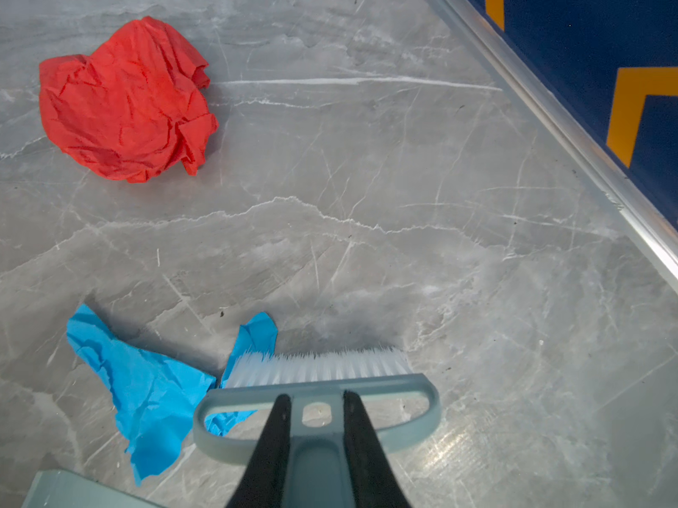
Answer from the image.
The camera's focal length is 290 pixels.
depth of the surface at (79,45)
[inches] It's 8 inches away.
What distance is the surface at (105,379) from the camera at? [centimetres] Around 16 centimetres.
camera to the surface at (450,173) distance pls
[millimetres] It's about 211 millimetres away.
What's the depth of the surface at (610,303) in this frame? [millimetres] The surface at (610,303) sits about 204 millimetres away.
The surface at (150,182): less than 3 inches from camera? No.
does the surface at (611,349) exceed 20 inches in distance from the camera No.
